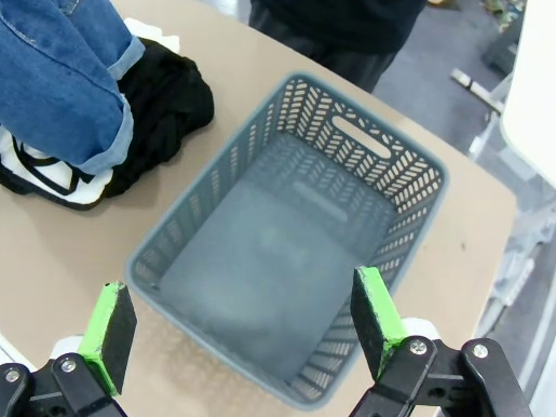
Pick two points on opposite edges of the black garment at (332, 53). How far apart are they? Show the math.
Real size: about 32.0 cm
Opposite edges: (249, 22), (383, 73)
Size in pixels = sqrt((383 - 249)^2 + (73 - 22)^2) = 143 px
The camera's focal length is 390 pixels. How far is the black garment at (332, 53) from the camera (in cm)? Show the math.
Distance = focal length * real size / size in pixels = 390 * 32.0 / 143 = 87.3 cm
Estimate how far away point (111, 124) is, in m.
0.312
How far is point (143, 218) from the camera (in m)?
0.484
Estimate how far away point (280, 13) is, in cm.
75.0
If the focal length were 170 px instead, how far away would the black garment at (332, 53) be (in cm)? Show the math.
Distance = focal length * real size / size in pixels = 170 * 32.0 / 143 = 38.0 cm
